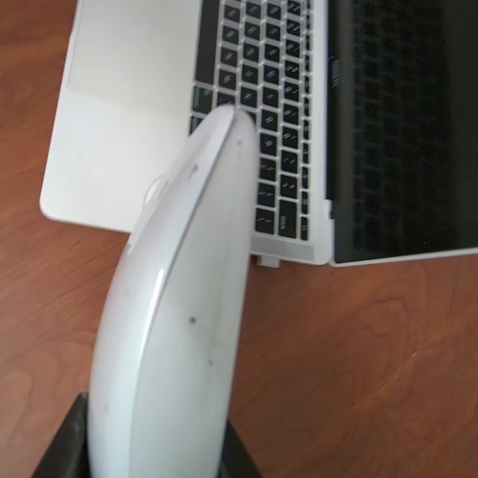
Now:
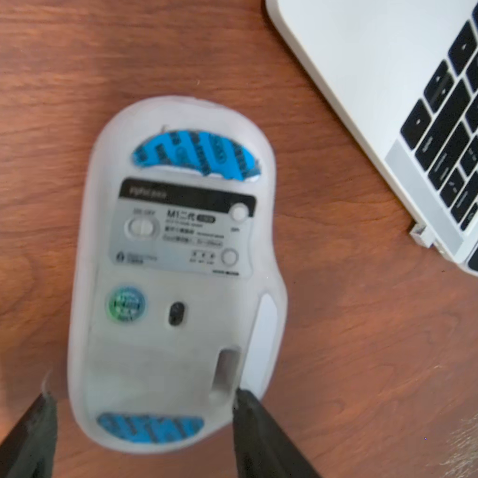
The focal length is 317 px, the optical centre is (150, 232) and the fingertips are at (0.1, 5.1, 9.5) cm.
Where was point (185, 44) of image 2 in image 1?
[14, 253]
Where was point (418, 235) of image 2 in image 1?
[261, 264]
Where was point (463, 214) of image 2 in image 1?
[295, 230]
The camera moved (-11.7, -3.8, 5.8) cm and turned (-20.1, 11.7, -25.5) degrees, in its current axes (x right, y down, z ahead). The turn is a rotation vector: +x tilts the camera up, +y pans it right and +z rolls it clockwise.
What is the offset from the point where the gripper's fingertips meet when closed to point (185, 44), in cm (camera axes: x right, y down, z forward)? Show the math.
Same point in image 1: (14, 253)
Lens distortion: small
Without the rotation = (14, 253) rotated by (20.1, -11.7, 25.5) degrees = (-52, 46)
Parallax in x = -52 − 185 = -237 px
Pixels from centre = -52 − 150 = -202 px
Depth = (focal length × move right − pixels from centre × move ahead) / parallax = (317 × (-11.7) − (-202) × 5.8) / (-237) = (-3708.9 − (-1171.6)) / (-237) = -2537.3 / (-237) = 10.7 cm
Right of the camera ≈ 1.2 cm
Down from the camera ≈ -5.9 cm
Offset = (right, down, depth) − fingertips = (1.2, -5.9, 10.7) − (0.1, 5.1, 9.5) = (1.1, -11.0, 1.2) cm
Between the fingers? no
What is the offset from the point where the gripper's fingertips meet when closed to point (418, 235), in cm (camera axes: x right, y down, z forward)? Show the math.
Same point in image 1: (261, 264)
Lens distortion: small
Without the rotation = (261, 264) rotated by (20.1, -11.7, 25.5) degrees = (195, 185)
Parallax in x = 195 − 418 = -223 px
Pixels from centre = 195 − 150 = 45 px
Depth = (focal length × move right − pixels from centre × move ahead) / parallax = (317 × (-11.7) − 45 × 5.8) / (-223) = (-3708.9 − 261) / (-223) = -3969.9 / (-223) = 17.8 cm
Right of the camera = (x − centre x) × depth / focal length = (418 − 150) × 17.8 / 317 = 15.0 cm
Down from the camera = (y − centre y) × depth / focal length = (235 − 232) × 17.8 / 317 = 0.2 cm
Offset = (right, down, depth) − fingertips = (15.0, 0.2, 17.8) − (0.1, 5.1, 9.5) = (14.9, -4.9, 8.3) cm
Between the fingers? no
